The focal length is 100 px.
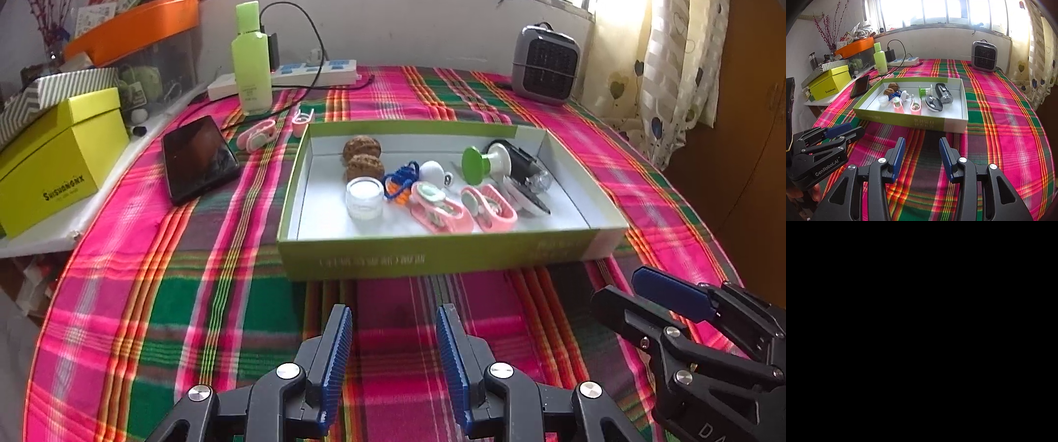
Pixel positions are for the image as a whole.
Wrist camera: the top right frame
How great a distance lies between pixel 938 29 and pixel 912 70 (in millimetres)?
354

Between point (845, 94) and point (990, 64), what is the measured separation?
2.075ft

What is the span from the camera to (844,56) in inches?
18.28

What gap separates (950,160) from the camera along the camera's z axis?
7.8 cm

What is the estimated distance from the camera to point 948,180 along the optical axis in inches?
4.76

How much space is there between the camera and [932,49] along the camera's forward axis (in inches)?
22.33

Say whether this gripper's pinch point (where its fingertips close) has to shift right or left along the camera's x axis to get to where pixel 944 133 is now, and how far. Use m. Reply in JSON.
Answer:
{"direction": "right", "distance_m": 0.040}

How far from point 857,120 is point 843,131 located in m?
0.087

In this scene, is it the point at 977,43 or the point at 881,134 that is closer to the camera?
the point at 881,134

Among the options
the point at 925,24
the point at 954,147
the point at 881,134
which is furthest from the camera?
the point at 925,24

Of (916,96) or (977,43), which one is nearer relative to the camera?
(916,96)

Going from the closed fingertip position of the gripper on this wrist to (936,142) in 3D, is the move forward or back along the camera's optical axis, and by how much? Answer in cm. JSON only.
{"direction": "forward", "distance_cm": 4.1}

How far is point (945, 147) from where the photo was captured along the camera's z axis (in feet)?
0.320

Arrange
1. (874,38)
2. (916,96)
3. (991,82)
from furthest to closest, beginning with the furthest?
(874,38) → (991,82) → (916,96)

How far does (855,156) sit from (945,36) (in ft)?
2.291

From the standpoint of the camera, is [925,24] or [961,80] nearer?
[961,80]

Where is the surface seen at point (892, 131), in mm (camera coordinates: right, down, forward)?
(-54, 34, 195)

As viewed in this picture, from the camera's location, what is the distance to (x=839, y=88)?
1.303 ft

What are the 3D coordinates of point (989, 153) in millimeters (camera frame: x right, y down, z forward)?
(114, 65, 137)

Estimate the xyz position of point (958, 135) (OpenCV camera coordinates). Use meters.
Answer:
(0.065, 0.038, 0.173)

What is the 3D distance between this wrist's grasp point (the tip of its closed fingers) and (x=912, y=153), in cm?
4.3

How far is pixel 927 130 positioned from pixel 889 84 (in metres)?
0.208

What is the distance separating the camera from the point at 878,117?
0.651 ft

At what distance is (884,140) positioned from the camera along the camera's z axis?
18.2 cm

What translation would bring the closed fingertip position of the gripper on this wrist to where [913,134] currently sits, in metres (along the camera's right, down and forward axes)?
(-0.014, 0.000, 0.057)

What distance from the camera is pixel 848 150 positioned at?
168 mm

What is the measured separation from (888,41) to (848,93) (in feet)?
1.558
